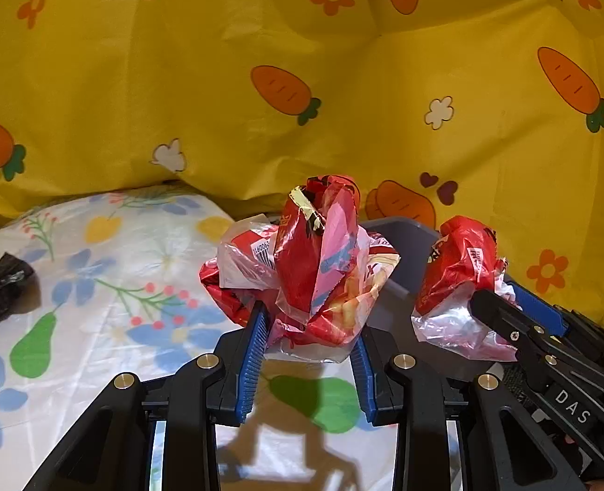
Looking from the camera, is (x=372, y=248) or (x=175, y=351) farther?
(x=175, y=351)

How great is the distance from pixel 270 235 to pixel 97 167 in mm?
402

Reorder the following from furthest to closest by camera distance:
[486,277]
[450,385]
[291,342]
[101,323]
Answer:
[101,323]
[486,277]
[291,342]
[450,385]

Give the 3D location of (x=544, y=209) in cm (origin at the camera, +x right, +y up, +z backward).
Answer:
(41.6, 6.0, -35.3)

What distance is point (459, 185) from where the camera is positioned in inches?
18.49

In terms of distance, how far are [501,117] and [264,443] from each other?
55.6 cm

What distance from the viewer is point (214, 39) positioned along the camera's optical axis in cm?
36.9

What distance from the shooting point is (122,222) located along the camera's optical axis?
0.35 metres

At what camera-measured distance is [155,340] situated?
23.9 cm

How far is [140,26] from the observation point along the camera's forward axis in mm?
225

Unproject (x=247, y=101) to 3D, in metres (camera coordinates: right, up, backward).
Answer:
(-0.101, 0.265, -0.469)

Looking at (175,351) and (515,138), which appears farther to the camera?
(515,138)

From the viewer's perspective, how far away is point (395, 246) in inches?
18.05

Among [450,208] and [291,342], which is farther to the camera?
[450,208]

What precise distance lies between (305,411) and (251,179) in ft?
1.48

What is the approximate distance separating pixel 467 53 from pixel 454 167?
224 millimetres

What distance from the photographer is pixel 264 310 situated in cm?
10.0

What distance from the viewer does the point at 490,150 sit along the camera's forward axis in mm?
397

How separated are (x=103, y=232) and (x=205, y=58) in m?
0.32

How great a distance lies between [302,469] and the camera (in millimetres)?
168

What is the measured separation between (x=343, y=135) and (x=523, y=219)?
413 millimetres

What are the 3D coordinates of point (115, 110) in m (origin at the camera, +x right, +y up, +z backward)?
(-0.251, 0.178, -0.287)

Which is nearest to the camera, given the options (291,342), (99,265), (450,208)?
(291,342)
